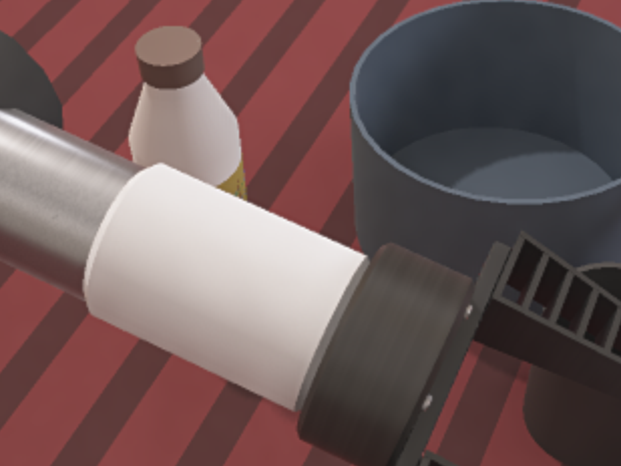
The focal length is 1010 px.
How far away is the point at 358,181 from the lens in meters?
0.559

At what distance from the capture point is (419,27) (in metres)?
0.597

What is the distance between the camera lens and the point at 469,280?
11.54 inches

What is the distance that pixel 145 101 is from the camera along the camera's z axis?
47.6cm

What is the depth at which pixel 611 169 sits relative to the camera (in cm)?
62.1

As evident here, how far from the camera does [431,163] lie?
0.641m

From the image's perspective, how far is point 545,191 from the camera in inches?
24.36

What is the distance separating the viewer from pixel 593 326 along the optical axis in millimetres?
327

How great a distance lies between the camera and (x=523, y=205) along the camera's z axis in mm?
485
